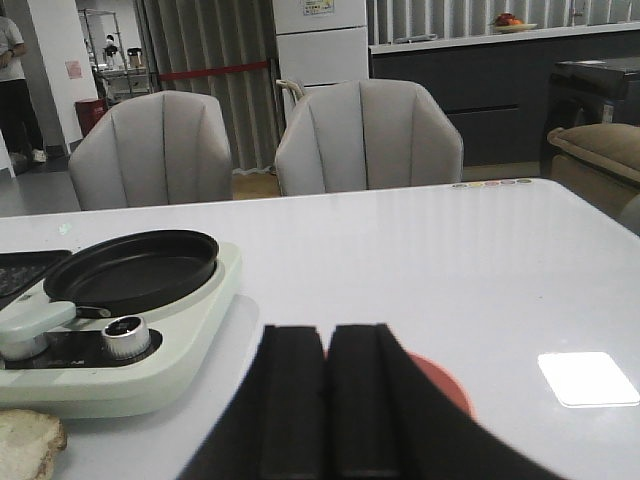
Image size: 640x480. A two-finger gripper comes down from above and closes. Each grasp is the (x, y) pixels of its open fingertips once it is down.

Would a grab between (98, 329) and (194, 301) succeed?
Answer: No

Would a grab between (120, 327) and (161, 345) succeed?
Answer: Yes

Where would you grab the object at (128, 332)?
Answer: [[91, 355], [163, 331]]

